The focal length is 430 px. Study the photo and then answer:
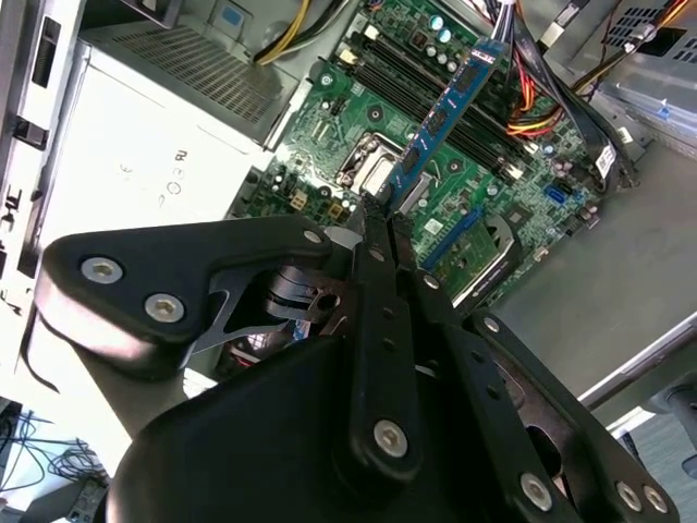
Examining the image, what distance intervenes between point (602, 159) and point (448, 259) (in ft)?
0.443

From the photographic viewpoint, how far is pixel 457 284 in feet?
1.063

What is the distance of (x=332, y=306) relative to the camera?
115 mm

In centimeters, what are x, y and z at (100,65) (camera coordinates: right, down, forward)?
(-10.0, -7.9, 17.4)

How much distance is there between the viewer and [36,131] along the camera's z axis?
0.181 meters

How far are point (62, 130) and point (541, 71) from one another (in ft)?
0.811

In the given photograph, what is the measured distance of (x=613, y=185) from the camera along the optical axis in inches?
11.03

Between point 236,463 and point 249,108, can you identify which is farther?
point 249,108

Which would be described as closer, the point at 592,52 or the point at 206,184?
the point at 206,184

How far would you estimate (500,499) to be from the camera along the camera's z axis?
0.062m

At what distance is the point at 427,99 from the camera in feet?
1.016

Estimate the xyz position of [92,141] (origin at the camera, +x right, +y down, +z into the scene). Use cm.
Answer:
(-11.4, -5.3, 19.1)

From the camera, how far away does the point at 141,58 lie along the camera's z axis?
18.8 cm

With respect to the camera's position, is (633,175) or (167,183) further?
(633,175)

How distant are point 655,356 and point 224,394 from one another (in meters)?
0.259

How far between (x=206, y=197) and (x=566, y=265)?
0.292m

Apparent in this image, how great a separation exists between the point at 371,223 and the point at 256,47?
0.226 meters

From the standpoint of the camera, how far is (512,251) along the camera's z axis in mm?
301

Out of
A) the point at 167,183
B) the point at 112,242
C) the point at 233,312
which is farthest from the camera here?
the point at 167,183

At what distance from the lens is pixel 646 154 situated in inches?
13.20

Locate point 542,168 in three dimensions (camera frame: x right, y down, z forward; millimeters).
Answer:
(154, -71, 337)

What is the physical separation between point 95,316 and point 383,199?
0.114 metres

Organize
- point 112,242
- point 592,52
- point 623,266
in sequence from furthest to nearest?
point 623,266 → point 592,52 → point 112,242
